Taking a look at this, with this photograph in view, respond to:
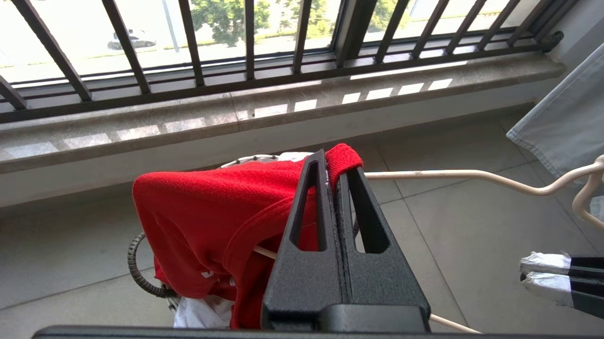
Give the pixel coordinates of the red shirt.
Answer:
[212, 216]

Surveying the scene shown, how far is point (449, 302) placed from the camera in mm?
903

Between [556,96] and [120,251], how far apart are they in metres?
1.133

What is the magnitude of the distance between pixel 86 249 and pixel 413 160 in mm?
1087

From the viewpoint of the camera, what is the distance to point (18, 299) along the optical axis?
78.2cm

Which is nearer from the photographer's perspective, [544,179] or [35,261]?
[35,261]

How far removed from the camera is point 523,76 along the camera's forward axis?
3.411ft

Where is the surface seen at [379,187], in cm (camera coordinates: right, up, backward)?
(27.5, -5.1, -106.8)

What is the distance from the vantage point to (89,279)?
0.822 meters

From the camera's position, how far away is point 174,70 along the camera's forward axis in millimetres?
758

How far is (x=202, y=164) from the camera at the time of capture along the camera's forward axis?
3.022ft

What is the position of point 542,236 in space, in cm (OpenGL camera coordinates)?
(84.5, -22.4, -105.1)

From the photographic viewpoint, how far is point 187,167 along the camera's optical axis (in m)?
0.912

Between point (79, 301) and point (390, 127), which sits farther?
point (390, 127)

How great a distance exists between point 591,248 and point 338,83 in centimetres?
106.9

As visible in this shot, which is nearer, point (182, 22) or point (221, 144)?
point (182, 22)

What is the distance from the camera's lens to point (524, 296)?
944mm

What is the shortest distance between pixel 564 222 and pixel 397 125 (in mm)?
706
